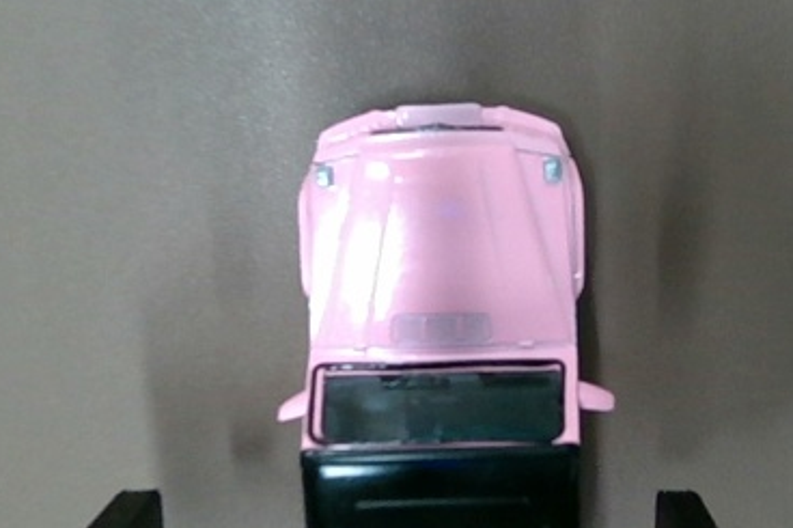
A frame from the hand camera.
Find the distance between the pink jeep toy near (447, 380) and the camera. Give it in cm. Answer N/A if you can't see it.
13.1 centimetres
